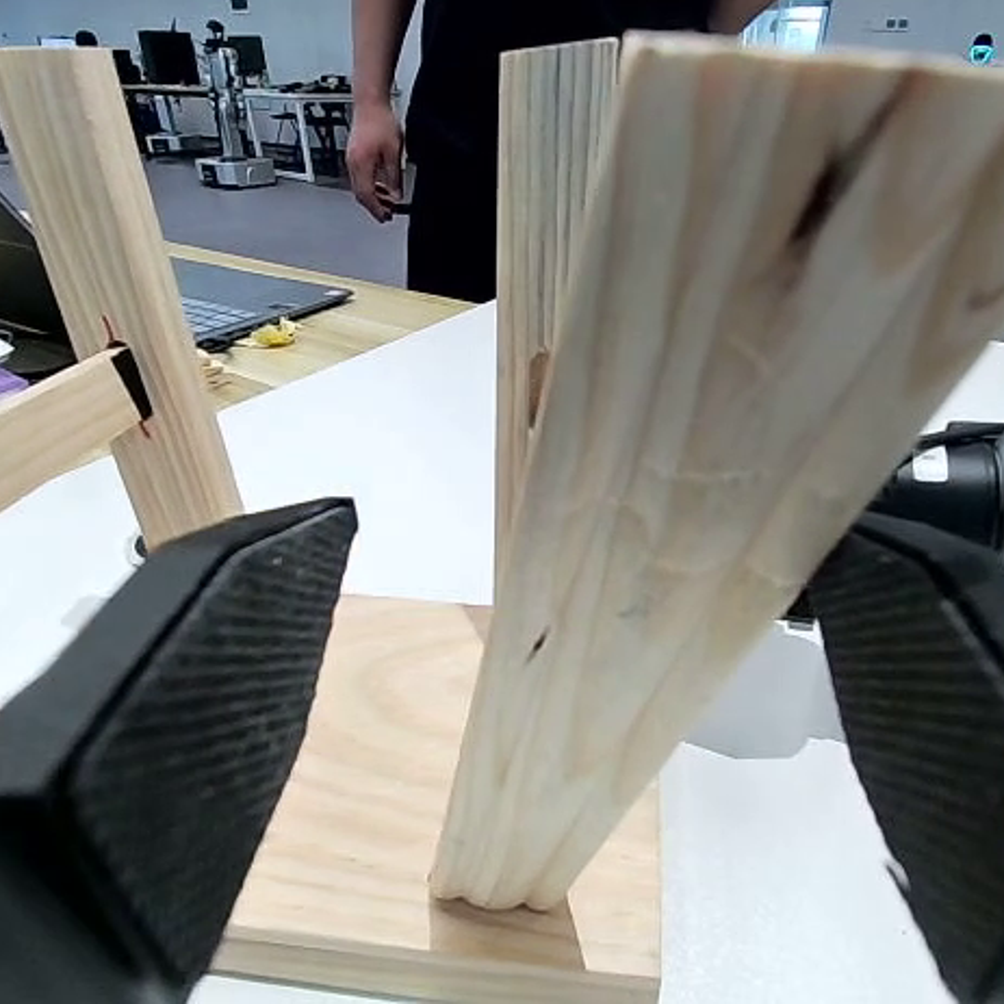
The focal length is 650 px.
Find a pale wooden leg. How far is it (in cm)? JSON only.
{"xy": [57, 98], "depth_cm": 15.3}
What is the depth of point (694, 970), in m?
0.20
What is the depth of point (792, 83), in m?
0.05
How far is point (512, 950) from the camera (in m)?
0.17
